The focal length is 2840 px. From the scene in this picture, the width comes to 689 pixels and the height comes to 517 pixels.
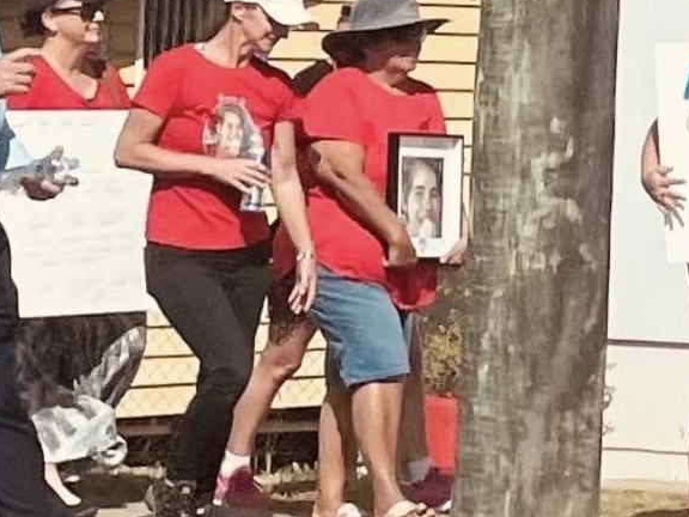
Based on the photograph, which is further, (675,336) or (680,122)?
(675,336)

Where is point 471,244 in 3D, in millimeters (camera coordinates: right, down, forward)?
(322, -35, 7181)

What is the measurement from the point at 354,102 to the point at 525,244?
2060 mm

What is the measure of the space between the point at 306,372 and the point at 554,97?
6216 millimetres

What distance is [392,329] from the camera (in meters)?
9.03

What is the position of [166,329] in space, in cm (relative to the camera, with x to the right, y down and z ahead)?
(-80, 32, 1281)

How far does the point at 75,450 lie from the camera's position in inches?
364

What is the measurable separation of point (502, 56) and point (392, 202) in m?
2.10

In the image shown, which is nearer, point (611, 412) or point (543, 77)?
point (543, 77)

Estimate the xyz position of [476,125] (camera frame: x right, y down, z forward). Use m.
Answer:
(0.33, -0.34, 7.17)

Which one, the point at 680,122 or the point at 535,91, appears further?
the point at 680,122

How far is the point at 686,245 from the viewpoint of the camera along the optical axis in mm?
8450

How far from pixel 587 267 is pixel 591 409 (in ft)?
1.21

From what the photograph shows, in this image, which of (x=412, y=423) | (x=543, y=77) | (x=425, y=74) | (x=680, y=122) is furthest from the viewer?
(x=425, y=74)

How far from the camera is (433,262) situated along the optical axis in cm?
929

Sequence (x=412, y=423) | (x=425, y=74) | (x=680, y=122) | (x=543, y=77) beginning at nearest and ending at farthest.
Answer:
1. (x=543, y=77)
2. (x=680, y=122)
3. (x=412, y=423)
4. (x=425, y=74)

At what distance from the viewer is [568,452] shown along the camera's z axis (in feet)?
23.6

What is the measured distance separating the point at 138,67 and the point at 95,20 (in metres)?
3.96

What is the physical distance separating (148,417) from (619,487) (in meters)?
2.80

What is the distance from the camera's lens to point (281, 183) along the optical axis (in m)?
8.87

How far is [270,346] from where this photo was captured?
31.0 feet

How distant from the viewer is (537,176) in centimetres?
707

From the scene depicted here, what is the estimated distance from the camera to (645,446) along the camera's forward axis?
10.8 meters
